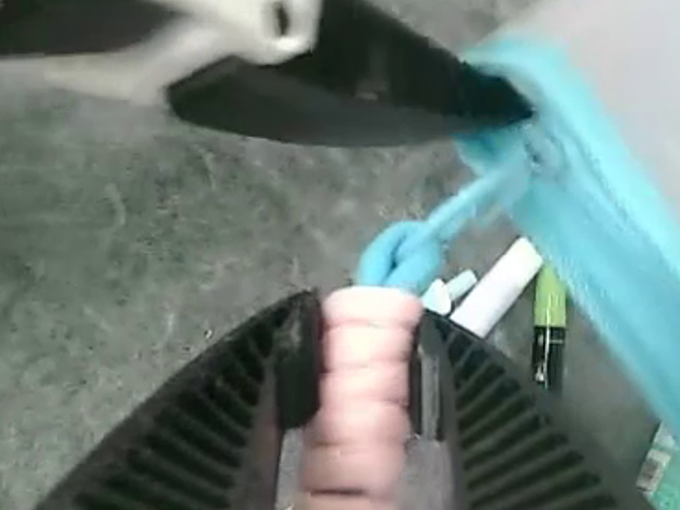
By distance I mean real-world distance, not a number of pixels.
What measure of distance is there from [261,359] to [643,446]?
19.0 centimetres

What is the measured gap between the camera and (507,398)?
10.9 cm

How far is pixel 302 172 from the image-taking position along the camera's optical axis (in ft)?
0.852

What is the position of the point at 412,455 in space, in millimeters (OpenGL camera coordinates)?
(22, -61, -257)

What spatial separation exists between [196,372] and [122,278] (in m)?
0.146

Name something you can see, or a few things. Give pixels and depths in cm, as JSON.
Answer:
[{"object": "white pen", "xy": [501, 285], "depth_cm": 25.8}, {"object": "green pen", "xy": [547, 307], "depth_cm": 26.0}]

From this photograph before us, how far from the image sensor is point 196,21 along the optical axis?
0.104 m

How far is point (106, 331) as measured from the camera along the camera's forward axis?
0.250 meters

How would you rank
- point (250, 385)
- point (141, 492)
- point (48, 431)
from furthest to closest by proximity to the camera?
1. point (48, 431)
2. point (250, 385)
3. point (141, 492)

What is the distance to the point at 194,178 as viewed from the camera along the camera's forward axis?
256mm

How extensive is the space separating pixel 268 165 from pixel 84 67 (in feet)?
0.451

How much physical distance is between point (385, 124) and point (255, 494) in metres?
0.062

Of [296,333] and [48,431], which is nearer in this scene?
[296,333]

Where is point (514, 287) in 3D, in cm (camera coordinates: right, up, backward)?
(5.5, -1.0, -25.8)

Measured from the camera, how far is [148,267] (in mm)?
253

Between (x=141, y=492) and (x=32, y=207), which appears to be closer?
(x=141, y=492)

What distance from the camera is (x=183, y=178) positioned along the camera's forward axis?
256 mm

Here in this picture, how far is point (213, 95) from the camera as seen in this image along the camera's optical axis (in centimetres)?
12.0
